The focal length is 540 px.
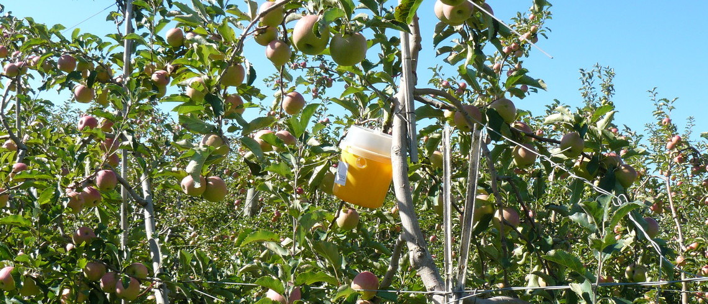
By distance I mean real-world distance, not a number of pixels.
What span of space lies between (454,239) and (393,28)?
2.91 m

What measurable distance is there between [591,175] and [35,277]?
2.39 m

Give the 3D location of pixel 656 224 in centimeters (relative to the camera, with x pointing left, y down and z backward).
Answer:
(-118, 28, -211)

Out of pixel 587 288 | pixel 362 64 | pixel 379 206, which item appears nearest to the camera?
pixel 587 288

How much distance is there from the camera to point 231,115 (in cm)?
191

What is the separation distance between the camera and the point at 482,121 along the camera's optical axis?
2.09 m

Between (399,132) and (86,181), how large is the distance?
154cm

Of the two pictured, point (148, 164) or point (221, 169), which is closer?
point (148, 164)

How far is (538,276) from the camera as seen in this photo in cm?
215

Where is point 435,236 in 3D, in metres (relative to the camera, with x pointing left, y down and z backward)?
(-0.67, 0.70, -4.45)

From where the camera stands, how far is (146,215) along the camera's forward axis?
2723 millimetres

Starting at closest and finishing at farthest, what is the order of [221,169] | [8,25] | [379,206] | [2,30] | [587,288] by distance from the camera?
[587,288] → [379,206] → [8,25] → [2,30] → [221,169]

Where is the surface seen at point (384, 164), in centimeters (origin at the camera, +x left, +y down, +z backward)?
(-10, 4, -173)

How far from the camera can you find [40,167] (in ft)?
9.12

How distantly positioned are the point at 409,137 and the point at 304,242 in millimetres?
517

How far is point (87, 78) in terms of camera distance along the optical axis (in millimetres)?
2885

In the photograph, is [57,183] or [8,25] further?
[8,25]

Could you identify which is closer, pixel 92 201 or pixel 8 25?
pixel 92 201

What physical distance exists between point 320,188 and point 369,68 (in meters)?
0.53

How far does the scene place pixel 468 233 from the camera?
1384 millimetres

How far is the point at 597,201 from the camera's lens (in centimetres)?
133

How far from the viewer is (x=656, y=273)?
9.27ft

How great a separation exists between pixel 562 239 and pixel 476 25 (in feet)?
3.21
